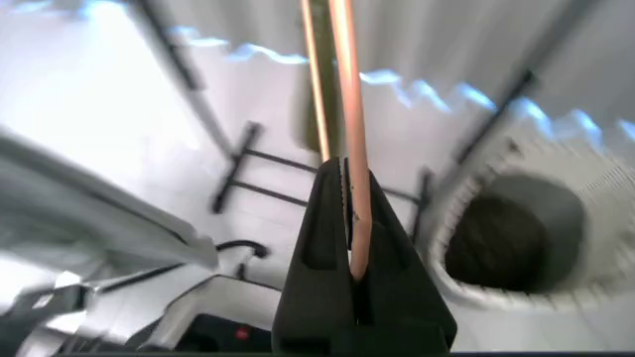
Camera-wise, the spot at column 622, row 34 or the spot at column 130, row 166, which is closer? The spot at column 622, row 34.
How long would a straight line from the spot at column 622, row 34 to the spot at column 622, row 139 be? 0.54 m.
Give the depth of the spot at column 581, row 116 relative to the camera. 1.31 m.
